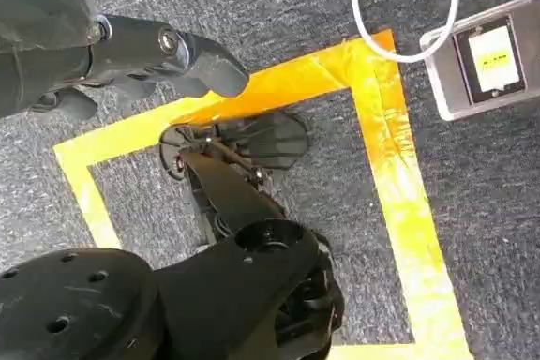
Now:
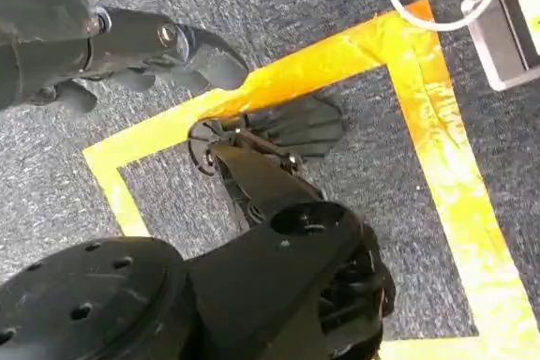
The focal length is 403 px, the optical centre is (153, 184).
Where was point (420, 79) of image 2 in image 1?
[380, 104]
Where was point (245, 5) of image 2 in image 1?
[223, 18]
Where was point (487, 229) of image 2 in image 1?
[428, 246]
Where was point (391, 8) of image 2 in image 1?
[358, 36]
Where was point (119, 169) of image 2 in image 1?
[89, 167]
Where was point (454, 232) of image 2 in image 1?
[400, 248]
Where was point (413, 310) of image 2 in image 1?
[359, 318]
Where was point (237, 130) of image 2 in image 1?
[208, 139]
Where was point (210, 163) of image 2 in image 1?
[179, 169]
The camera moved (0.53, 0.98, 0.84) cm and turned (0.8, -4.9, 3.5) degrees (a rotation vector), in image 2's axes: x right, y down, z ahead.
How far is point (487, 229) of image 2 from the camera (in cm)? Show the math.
Same point in image 1: (428, 246)
Lens distortion: small
Corrected for the turn = (428, 246) rotated by (-0.8, 4.9, -3.5) degrees = (486, 237)
Parallax in y = 237 - 229 = 8 px, too small to triangulate
Estimated depth: about 43.9 cm
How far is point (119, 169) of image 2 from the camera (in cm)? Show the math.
Same point in image 1: (89, 167)
Lens distortion: small
Corrected for the turn = (89, 167) rotated by (-0.8, 4.9, -3.5) degrees = (123, 176)
Parallax in y = 176 - 169 = 7 px, too small to triangulate
Estimated depth: about 57.8 cm
